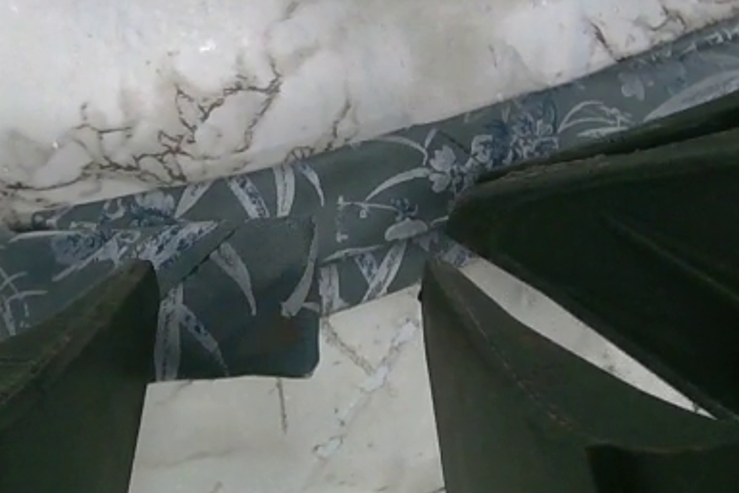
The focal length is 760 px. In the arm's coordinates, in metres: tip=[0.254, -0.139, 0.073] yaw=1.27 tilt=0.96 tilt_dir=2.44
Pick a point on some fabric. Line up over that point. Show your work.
Fabric: at (264, 251)
Spot straight below the gripper: (254, 268)
Error right in the image ≈ 0.003 m
Error up in the image ≈ 0.003 m
Image right, in the arm's axes = (cos(yaw), sin(yaw)) = (cos(1.27), sin(1.27)) = (0.296, 0.955)
Image up, in the arm's axes = (-sin(yaw), cos(yaw)) = (-0.955, 0.296)
Move = error right × image right + error up × image up = 0.003 × (0.296, 0.955) + 0.003 × (-0.955, 0.296) = (-0.002, 0.004) m
New position = tip + move = (0.254, -0.139) + (-0.002, 0.004) = (0.252, -0.135) m
Length of the move = √((-0.002)² + 0.004²) = 0.004 m
Already lined up (within 0.02 m)? 0.004 < 0.02, so yes
